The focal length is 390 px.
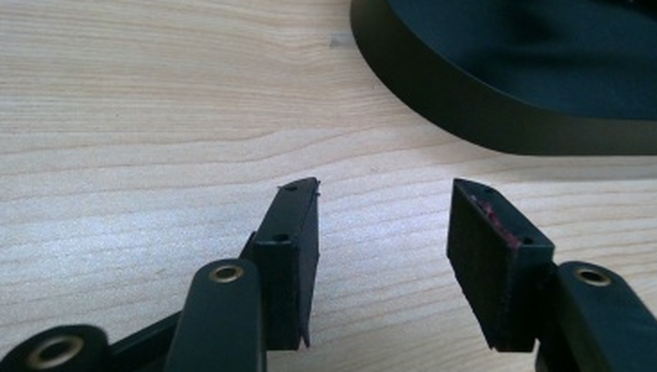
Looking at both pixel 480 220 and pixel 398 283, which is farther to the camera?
pixel 398 283

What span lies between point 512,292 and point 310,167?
0.090 metres

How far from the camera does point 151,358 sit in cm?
6.4

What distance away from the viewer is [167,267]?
116mm

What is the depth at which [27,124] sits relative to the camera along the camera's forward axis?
130mm

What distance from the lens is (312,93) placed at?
0.167m

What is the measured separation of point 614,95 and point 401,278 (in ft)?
0.607

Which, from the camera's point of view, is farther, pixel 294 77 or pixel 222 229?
pixel 294 77

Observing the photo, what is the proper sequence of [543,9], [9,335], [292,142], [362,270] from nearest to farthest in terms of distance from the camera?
[9,335]
[362,270]
[292,142]
[543,9]

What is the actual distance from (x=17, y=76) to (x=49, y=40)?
0.066ft

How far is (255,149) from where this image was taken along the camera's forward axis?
145mm

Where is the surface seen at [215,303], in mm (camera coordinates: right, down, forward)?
(-18, 19, 62)

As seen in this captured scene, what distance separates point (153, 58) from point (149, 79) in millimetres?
12

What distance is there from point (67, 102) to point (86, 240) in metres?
0.053

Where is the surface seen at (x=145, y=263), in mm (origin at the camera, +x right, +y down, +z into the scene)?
(-53, 23, 115)

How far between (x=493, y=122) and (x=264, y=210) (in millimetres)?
101

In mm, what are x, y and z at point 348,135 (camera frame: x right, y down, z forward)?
(8, -21, 159)

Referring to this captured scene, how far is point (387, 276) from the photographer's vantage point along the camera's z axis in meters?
0.130

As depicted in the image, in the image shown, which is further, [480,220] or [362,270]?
[362,270]

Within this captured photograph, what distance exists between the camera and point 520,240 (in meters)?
0.070

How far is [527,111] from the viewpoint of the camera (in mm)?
152

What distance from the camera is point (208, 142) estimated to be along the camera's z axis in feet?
0.467

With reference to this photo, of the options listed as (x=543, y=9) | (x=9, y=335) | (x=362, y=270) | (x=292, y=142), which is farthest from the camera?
(x=543, y=9)
